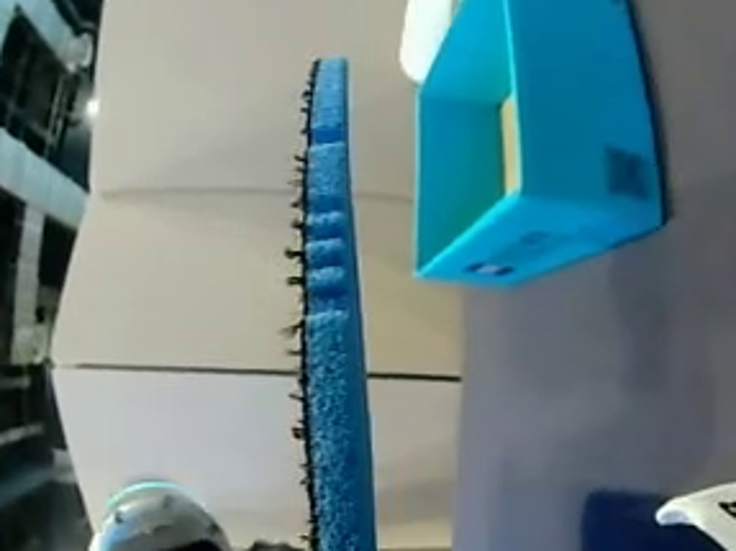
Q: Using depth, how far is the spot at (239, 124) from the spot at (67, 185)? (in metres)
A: 4.84 m.
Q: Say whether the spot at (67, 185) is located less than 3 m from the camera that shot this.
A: No.
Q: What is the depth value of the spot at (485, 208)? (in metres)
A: 0.79 m.
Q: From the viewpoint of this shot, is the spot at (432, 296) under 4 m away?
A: Yes.
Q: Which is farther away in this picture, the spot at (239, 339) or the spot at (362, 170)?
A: The spot at (362, 170).
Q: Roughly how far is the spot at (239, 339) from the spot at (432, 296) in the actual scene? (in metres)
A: 0.65 m.
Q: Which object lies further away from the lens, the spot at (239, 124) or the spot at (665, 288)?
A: The spot at (239, 124).
